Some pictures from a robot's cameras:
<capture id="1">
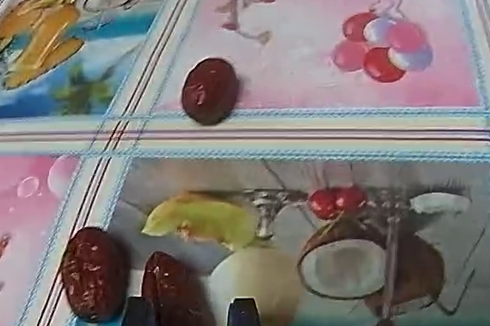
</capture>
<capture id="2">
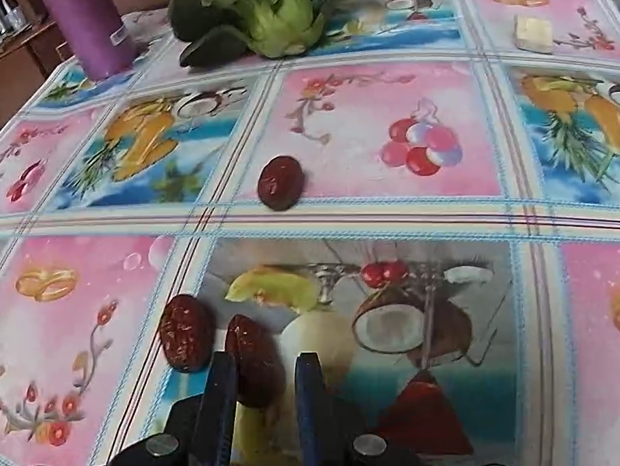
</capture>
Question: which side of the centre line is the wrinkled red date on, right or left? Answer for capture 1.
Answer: Left

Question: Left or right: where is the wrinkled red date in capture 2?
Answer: Left

